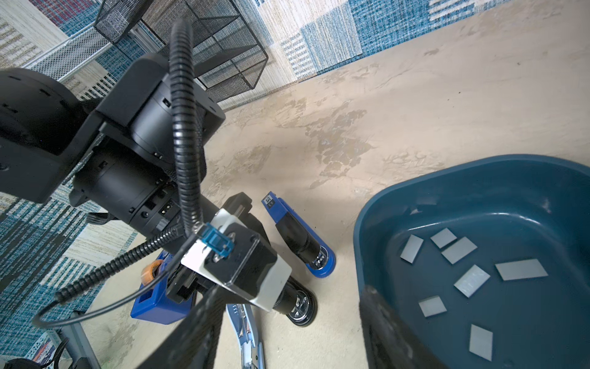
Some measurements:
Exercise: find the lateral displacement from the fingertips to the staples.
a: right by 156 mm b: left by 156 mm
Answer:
a
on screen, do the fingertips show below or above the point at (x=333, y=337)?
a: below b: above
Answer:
b
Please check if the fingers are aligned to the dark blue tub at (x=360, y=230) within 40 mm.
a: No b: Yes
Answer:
a
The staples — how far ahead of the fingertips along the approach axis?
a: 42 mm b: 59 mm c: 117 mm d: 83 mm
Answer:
b
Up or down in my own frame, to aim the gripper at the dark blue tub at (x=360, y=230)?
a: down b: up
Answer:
a
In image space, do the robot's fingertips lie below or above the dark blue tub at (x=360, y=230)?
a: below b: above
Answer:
a
